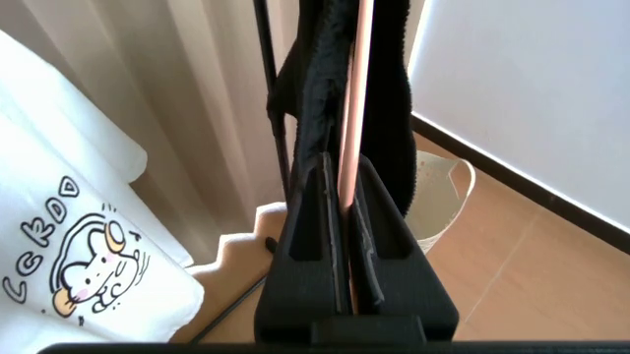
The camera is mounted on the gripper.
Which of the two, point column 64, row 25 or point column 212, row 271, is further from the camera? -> point column 212, row 271
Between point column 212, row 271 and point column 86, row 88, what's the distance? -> 0.83 meters
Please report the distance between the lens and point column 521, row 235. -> 1.30 meters
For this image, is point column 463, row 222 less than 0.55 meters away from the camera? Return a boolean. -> false
